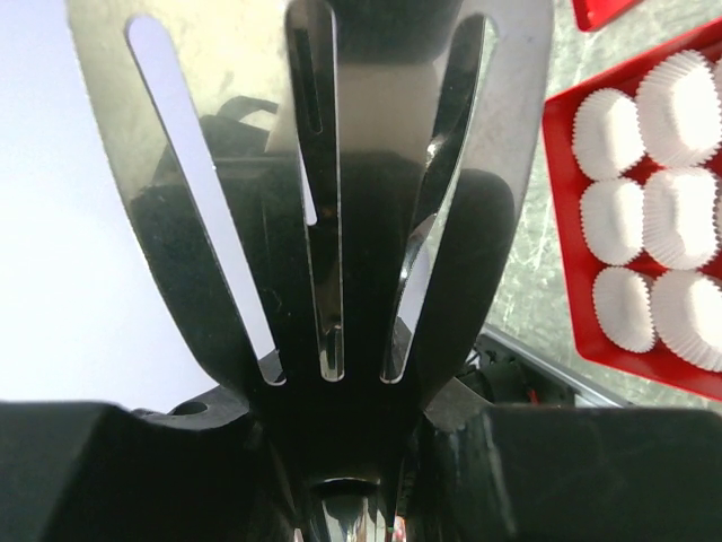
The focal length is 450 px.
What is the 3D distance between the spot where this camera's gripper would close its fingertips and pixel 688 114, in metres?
0.32

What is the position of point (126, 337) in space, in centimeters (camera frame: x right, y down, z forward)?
(-37.0, 10.5, 67.2)

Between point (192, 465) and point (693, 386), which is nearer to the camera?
point (192, 465)

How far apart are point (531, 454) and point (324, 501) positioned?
0.247ft

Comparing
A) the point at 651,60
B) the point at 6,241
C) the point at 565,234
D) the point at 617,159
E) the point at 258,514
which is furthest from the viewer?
the point at 6,241

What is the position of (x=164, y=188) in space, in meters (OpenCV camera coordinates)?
(-0.029, -0.011, 0.061)

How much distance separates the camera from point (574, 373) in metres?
0.53

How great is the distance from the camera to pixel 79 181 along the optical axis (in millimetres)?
640

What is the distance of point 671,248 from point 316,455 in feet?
1.23

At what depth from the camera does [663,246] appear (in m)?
0.36

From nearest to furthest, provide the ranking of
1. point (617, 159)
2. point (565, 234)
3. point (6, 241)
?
point (617, 159)
point (565, 234)
point (6, 241)

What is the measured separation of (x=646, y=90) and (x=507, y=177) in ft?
1.19

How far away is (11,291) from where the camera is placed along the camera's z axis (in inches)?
23.86

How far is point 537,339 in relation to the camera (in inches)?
23.19

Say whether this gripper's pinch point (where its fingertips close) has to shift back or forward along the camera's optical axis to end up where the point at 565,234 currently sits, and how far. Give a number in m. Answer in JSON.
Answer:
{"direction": "forward", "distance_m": 0.272}

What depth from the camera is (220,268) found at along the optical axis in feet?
0.23

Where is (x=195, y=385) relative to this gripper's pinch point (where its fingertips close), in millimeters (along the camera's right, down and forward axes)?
(-273, 170, 558)

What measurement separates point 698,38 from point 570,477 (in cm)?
36.7

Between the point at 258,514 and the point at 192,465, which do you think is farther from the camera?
the point at 258,514

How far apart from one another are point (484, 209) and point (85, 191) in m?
0.73

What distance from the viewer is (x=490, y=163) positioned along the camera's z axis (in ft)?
0.20

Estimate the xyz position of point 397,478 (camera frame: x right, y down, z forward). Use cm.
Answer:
(0.6, 4.2, 8.8)

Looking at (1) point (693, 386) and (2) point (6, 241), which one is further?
(2) point (6, 241)

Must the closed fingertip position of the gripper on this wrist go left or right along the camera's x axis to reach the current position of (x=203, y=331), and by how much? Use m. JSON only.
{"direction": "left", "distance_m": 0.022}

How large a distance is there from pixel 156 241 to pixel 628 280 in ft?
1.40

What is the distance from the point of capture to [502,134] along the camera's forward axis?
0.199 feet

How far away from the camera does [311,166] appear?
6.4 cm
